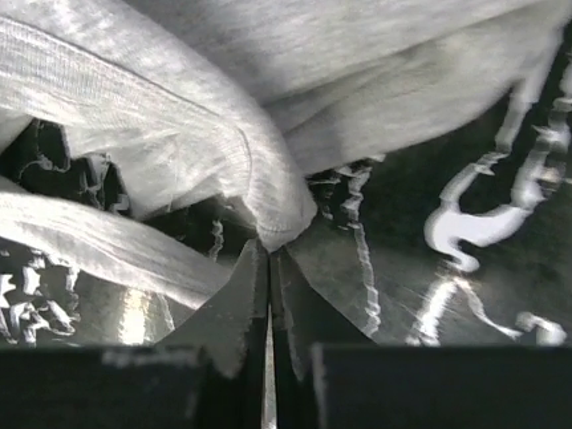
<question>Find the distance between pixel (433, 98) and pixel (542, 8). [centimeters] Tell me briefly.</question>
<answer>The vector from pixel (433, 98) to pixel (542, 8) has a length of 3.1 centimeters.</answer>
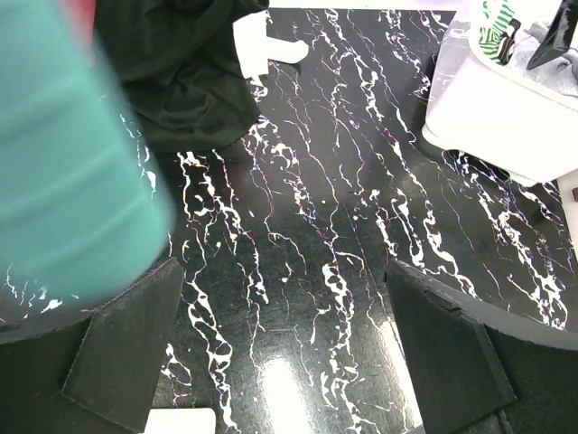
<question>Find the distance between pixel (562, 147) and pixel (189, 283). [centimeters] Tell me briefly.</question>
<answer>The vector from pixel (562, 147) to pixel (189, 283) has a length of 53.3 centimeters.</answer>
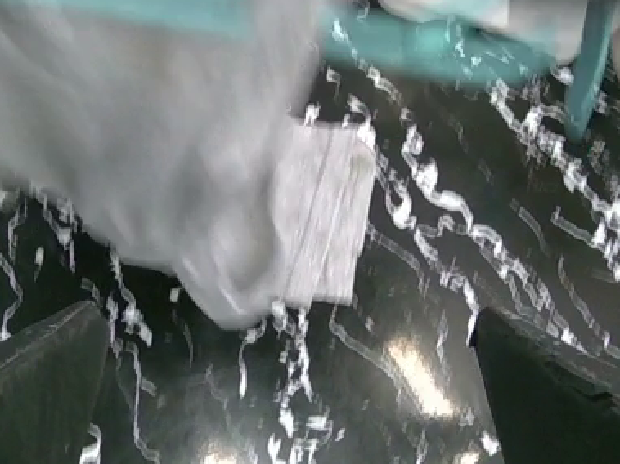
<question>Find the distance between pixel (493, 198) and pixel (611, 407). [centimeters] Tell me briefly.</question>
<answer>The vector from pixel (493, 198) to pixel (611, 407) has a length of 46.5 centimeters.</answer>
